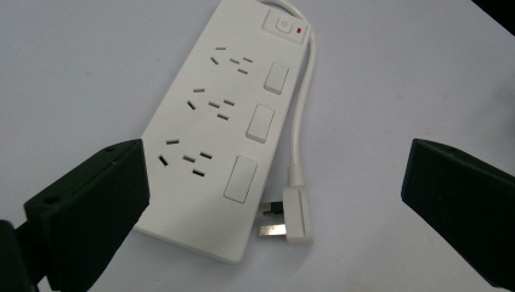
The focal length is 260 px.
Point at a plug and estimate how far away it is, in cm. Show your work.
Position in the image: (295, 228)
Opposite edges: (286, 187), (286, 236)
Size in the image = 236 − 187 = 49 px
Real size ≈ 2.9 cm
Depth = focal length × real size / size in the image = 260 × 2.9 / 49 = 15.4 cm
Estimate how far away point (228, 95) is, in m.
0.19
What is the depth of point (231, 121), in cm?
18.5
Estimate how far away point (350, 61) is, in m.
0.27
